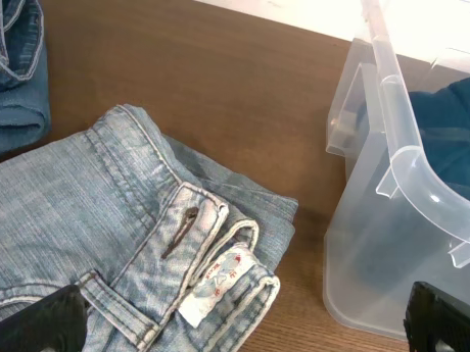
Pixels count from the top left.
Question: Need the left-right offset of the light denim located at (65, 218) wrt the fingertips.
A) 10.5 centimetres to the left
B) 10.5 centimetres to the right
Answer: A

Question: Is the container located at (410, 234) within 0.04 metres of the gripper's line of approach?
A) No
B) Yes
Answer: A

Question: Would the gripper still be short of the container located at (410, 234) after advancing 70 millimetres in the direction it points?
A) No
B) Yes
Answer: A

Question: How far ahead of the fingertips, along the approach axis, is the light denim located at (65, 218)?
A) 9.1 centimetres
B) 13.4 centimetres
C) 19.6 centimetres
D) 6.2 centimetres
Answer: A

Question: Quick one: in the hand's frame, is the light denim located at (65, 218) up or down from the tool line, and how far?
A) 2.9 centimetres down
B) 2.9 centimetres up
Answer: A

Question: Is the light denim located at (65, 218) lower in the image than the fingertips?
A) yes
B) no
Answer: B

